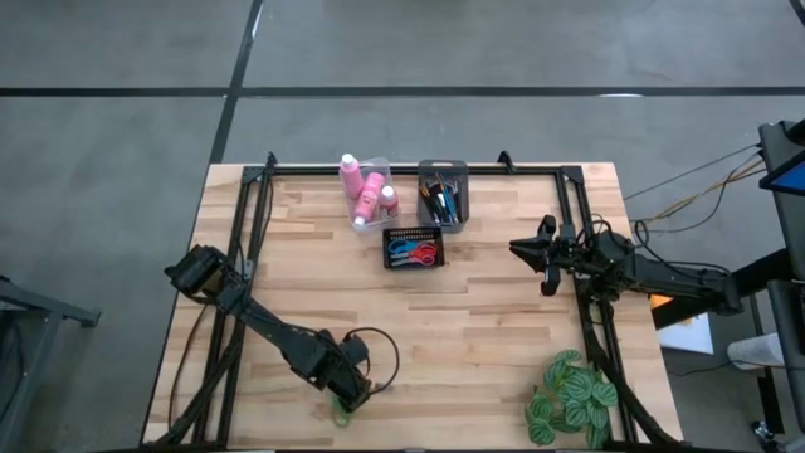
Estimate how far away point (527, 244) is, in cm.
88.8
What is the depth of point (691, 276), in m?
0.838
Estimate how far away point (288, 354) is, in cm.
69.6
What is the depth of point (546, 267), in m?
0.848
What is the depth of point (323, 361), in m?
0.723
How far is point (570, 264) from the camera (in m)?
0.854
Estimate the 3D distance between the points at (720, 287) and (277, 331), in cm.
88.1
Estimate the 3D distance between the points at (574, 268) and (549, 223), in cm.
11.3
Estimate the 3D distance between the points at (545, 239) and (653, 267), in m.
0.230
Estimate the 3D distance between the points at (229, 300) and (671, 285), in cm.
87.8
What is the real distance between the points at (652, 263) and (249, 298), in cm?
80.8
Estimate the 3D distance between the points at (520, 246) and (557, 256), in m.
0.084
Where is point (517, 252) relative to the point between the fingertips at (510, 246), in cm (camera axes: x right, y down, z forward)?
1.3, 1.3, -1.2
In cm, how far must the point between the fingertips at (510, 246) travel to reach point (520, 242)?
2.3
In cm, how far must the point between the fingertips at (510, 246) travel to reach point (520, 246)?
2.5
